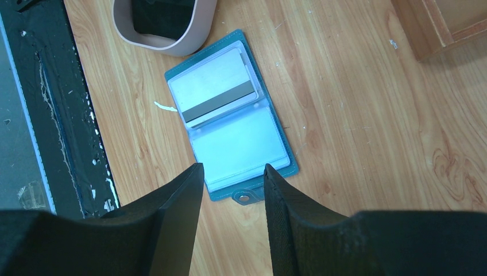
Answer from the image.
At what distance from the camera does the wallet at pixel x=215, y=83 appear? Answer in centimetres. approx. 26 cm
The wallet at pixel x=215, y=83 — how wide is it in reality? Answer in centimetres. approx. 10 cm
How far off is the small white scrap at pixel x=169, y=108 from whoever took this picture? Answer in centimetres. approx. 29 cm
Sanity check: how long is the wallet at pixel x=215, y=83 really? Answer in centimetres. approx. 17 cm
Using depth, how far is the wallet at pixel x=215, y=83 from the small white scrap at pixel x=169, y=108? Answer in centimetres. approx. 7 cm
